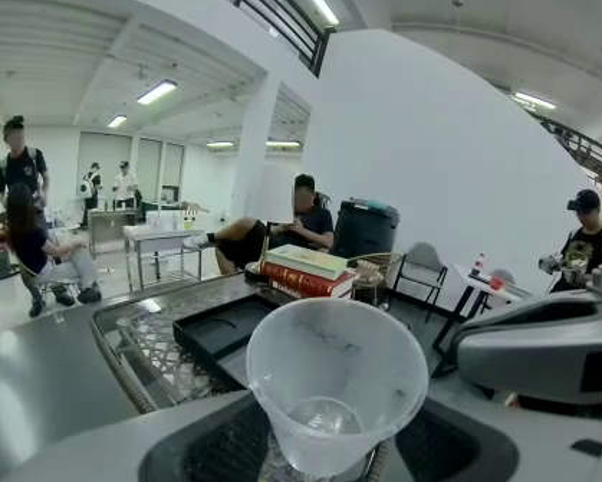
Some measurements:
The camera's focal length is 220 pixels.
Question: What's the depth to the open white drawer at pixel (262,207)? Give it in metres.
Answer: I don't see any open white drawer in this image.

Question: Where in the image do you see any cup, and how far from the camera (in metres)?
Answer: (332,380), 0.09 m

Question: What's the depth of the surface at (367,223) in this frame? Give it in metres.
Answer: 1.98 m

